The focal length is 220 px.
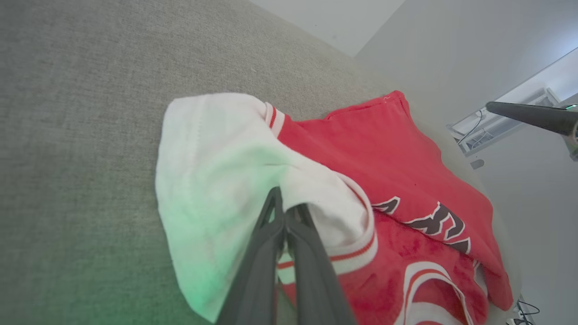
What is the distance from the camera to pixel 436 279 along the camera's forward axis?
0.598 ft

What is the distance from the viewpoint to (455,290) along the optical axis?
191mm

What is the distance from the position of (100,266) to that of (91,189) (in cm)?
3.1

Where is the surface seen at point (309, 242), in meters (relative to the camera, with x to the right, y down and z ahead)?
(0.007, 0.027, 0.069)

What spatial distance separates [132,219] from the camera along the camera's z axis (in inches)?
3.69

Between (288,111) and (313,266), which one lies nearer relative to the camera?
(313,266)

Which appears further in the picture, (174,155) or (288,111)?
(288,111)

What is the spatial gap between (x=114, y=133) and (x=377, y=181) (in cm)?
17.4

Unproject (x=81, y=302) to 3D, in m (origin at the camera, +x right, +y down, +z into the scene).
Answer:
(-0.075, 0.053, 0.075)

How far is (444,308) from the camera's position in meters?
0.177

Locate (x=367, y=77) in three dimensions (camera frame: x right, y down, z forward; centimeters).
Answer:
(11.3, -11.3, 31.6)

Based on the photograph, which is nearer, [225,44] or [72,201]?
[72,201]

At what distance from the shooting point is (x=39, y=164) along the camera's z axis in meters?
0.085

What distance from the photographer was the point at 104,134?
10.2 centimetres

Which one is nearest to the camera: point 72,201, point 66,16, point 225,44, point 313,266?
point 313,266

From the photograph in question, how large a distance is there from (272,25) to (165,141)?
7.87 inches

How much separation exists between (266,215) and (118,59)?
0.126 m

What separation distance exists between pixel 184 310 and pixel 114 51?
0.143 metres

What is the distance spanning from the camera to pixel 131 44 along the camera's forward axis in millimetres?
134

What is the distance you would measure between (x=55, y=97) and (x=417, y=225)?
0.861ft

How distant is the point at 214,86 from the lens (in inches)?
5.95

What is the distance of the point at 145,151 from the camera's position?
0.354ft

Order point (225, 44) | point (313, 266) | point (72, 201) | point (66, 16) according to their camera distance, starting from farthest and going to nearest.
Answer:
point (225, 44)
point (66, 16)
point (72, 201)
point (313, 266)
